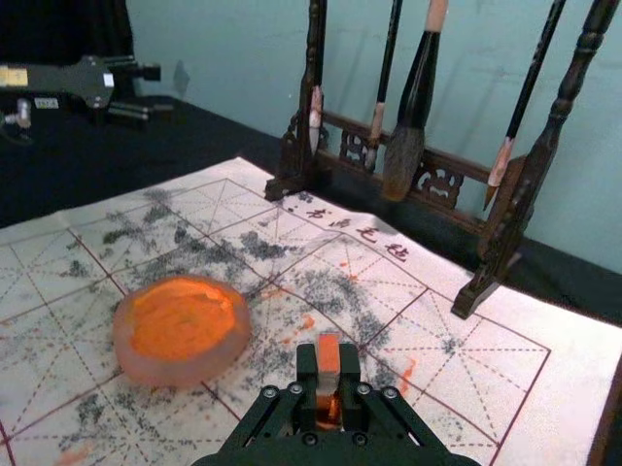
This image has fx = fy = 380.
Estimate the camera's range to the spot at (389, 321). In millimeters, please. 298 millimetres
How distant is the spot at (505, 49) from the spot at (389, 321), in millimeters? 296 millimetres
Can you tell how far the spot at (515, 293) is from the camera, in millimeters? 331 millimetres
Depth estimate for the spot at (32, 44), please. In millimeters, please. 778 millimetres
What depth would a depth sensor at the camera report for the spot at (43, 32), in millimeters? 782 millimetres
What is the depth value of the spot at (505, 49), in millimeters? 377 millimetres
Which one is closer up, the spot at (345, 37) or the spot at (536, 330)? the spot at (536, 330)
